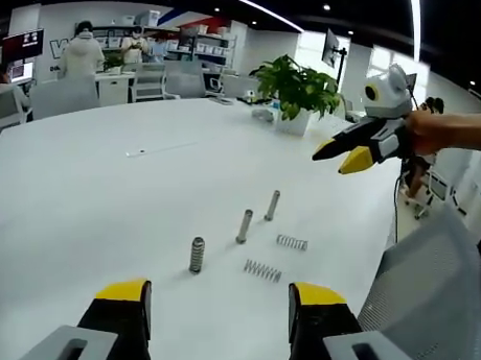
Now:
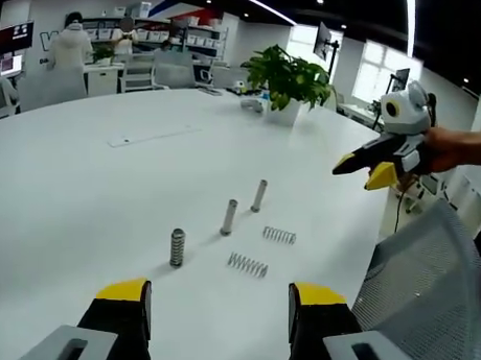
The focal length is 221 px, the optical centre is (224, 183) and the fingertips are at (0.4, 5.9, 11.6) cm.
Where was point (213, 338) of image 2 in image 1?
[227, 340]
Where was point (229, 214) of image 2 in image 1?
[245, 223]
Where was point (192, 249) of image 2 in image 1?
[210, 257]
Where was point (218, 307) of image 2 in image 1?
[233, 310]
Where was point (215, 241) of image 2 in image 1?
[232, 249]
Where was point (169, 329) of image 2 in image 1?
[181, 332]
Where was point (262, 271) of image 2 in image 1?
[276, 277]
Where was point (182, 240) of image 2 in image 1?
[202, 248]
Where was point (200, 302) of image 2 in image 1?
[216, 306]
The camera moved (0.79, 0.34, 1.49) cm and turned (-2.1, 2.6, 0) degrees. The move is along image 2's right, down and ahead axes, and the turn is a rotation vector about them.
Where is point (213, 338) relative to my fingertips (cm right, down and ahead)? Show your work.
Match in image 1: (227, 340)
Lens distortion: too large to triangulate
Depth ≈ 18.6 cm
Right of the camera ≈ -1.1 cm
Down from the camera ≈ 16.0 cm
From the fingertips = (right, down, depth) - fingertips = (-1.1, 16.0, 18.6) - (0.4, 5.9, 11.6) = (-1.5, 10.1, 7.0) cm
If I closed now, would that point be between the fingertips? no
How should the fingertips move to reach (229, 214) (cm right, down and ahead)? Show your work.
Match in image 1: (245, 223)
Lens distortion: small
With the camera's turn undone = (245, 223) rotated by (2.1, -2.6, 0) degrees = (235, 215)
Shift in x = 235 - 229 = 6 px, too small to triangulate
Depth ≈ 29.8 cm
Right of the camera = (x - centre x) × depth / focal length = (229 - 224) × 29.8 / 221 = 0.7 cm
Down from the camera = (y - centre y) × depth / focal length = (214 - 183) × 29.8 / 221 = 4.2 cm
From the fingertips = (right, down, depth) - fingertips = (0.7, 4.2, 29.8) - (0.4, 5.9, 11.6) = (0.3, -1.7, 18.2) cm
If I closed now, would that point be between the fingertips? no
